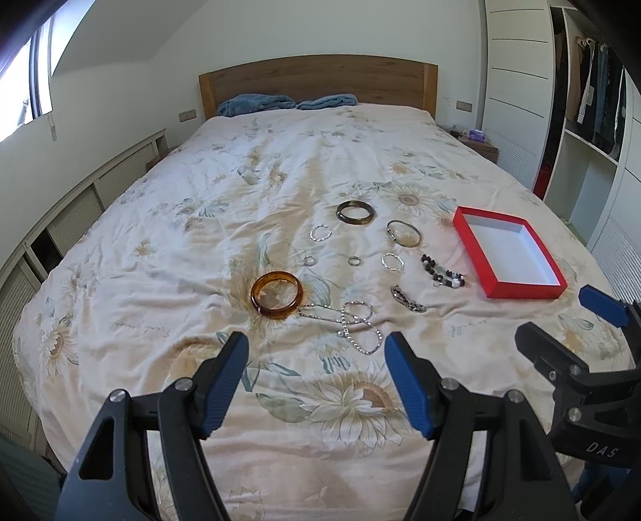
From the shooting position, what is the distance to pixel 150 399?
65 mm

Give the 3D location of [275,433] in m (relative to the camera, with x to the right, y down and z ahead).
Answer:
(-0.041, 0.158, 0.199)

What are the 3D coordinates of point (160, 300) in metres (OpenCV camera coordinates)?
(-0.244, 0.048, 0.327)

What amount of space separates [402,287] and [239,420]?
0.920ft

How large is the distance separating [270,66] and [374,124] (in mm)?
990

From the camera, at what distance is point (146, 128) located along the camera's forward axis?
1.38 metres

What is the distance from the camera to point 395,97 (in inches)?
58.53

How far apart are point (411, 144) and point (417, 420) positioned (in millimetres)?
1080

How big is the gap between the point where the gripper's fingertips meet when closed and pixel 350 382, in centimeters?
13.8

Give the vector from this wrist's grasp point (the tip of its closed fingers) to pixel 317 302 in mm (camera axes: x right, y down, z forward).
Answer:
(1, 10, 203)

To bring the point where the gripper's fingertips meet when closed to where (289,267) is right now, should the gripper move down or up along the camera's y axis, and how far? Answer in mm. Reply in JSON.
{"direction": "up", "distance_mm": 39}

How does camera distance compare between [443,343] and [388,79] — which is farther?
[388,79]

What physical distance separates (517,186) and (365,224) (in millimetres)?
639

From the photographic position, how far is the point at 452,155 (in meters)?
0.81

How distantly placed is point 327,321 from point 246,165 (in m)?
0.61

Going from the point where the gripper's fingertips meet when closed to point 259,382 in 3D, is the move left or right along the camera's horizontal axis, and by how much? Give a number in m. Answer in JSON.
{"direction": "left", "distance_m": 0.062}

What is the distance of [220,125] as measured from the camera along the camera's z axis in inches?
48.71

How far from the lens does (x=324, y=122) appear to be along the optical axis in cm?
112.6

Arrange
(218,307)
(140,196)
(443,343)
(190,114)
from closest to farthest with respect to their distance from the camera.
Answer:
(443,343) → (218,307) → (140,196) → (190,114)

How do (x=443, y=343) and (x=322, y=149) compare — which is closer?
(x=443, y=343)

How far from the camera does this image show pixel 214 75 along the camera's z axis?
1.33 m

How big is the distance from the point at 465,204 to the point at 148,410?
0.64 metres

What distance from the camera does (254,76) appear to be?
4.532ft

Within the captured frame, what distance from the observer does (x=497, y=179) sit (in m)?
0.64

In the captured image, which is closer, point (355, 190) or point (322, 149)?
point (355, 190)

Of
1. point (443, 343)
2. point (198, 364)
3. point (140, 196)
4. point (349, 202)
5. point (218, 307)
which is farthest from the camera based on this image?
point (140, 196)

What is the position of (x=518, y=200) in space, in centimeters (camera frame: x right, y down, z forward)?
(58.0, -20.0, 51.3)
